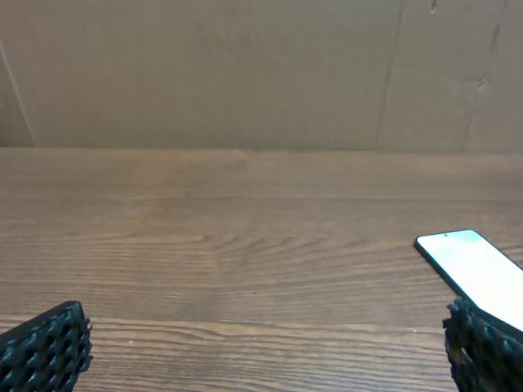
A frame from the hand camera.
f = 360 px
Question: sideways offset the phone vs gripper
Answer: right: 226 mm

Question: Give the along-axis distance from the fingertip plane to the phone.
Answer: 192 mm

